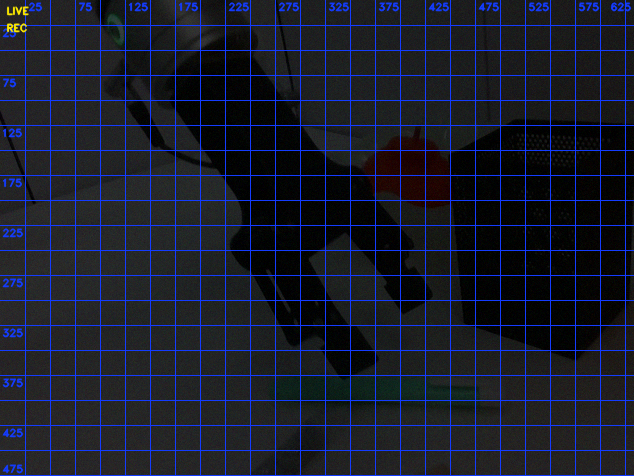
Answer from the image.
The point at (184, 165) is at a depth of 0.859 meters.
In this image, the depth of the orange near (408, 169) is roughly 0.499 meters.
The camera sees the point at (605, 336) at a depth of 0.337 meters.
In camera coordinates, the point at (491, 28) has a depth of 0.583 meters.
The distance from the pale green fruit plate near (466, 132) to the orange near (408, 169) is 0.127 meters.
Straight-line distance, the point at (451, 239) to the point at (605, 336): 0.137 meters.
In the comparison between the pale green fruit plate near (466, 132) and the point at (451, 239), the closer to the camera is the point at (451, 239).
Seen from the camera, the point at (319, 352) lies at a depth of 0.373 meters.
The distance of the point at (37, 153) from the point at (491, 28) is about 0.587 meters.
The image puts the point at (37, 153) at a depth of 0.797 meters.
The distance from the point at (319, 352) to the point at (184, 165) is 0.553 meters.
